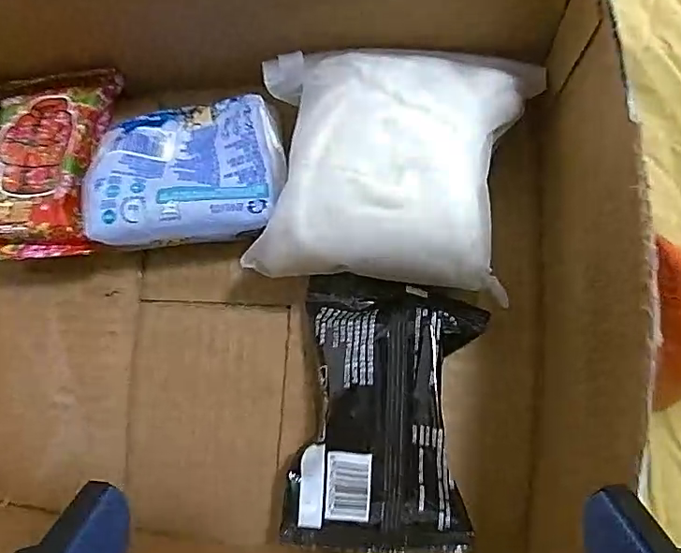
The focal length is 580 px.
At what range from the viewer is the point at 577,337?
21.1cm

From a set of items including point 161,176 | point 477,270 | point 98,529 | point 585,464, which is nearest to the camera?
point 98,529

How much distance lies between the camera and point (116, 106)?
0.998ft

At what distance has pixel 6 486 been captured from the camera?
270mm

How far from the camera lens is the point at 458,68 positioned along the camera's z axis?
23.5 centimetres

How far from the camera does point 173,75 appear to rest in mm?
288

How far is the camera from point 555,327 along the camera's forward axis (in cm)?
24.2

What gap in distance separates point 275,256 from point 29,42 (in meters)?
0.18

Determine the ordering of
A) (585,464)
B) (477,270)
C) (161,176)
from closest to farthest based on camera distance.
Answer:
(585,464) < (477,270) < (161,176)

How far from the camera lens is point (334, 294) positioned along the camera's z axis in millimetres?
260

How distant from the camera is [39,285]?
292 mm

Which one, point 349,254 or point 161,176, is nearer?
point 349,254

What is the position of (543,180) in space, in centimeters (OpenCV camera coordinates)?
(9.9, -4.8, 26.9)

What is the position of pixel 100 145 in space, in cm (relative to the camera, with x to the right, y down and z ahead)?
(-12.1, -6.8, 27.1)

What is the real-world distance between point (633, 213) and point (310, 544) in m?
0.18

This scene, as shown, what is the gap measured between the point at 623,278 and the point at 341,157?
11.6 centimetres

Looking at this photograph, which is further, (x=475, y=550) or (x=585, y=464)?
(x=475, y=550)

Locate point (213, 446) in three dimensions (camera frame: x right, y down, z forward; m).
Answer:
(-0.062, 0.081, 0.266)

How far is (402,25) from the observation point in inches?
9.57

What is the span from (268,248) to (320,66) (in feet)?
0.28

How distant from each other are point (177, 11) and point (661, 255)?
253mm

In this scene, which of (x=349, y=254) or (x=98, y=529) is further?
(x=349, y=254)

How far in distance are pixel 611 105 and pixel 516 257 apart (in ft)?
0.33
